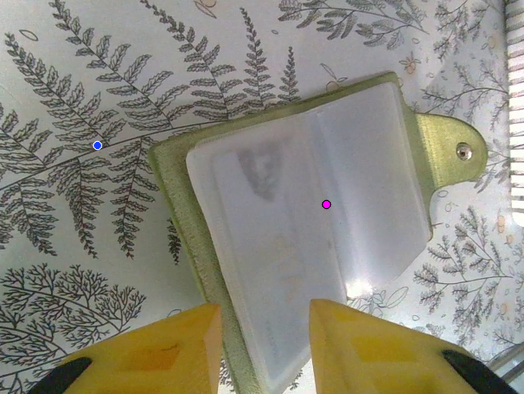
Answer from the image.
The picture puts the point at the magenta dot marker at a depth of 154 mm.
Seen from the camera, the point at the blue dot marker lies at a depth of 120 mm.
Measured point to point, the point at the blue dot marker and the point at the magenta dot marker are 97 mm apart.
